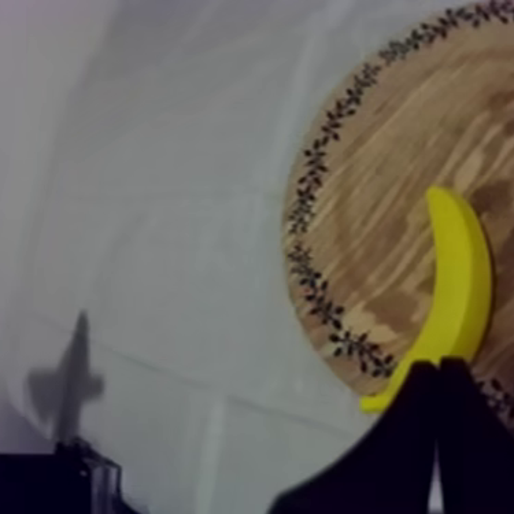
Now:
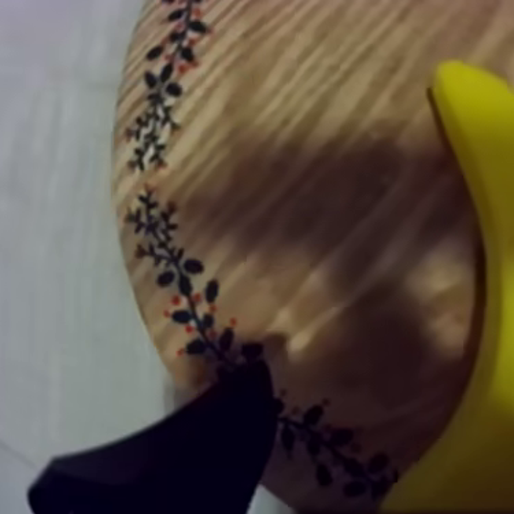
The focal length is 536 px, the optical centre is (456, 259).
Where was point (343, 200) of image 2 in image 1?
[384, 243]
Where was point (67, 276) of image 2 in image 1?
[253, 287]
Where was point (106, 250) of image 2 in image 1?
[275, 273]
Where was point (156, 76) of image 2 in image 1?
[303, 191]
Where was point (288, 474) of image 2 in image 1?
[347, 367]
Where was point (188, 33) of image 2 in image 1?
[317, 171]
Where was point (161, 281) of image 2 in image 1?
[301, 283]
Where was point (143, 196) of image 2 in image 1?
[296, 246]
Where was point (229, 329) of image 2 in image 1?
[330, 301]
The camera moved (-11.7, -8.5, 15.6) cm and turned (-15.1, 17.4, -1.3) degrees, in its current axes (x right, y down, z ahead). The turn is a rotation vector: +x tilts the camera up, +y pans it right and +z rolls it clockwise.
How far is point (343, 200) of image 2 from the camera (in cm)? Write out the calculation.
Match in image 1: (384, 243)
Lens distortion: small
With the camera's turn undone = (384, 243) rotated by (15.1, -17.4, 1.3) degrees = (199, 83)
Shift in x = 199 - 343 = -144 px
Pixels from centre = 199 - 456 = -257 px
Depth = (focal length * move right - pixels from centre * move ahead) / shift = (536 * (-11.7) - (-257) * 15.6) / (-144) = (-6271.2 - (-4009.2)) / (-144) = -2262 / (-144) = 15.7 cm
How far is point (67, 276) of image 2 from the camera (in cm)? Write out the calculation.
Match in image 1: (253, 287)
Lens distortion: too large to triangulate
Depth ~ 16.7 cm
